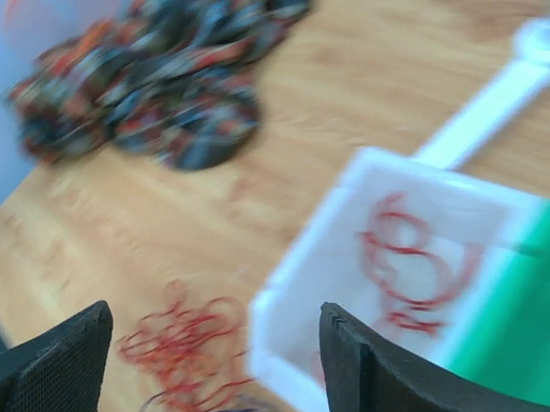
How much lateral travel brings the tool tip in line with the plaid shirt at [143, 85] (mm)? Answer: 96 left
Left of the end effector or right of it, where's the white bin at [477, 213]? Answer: right
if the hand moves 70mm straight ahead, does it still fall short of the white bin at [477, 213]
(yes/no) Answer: yes
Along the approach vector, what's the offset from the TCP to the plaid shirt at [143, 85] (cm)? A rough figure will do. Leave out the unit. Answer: 39
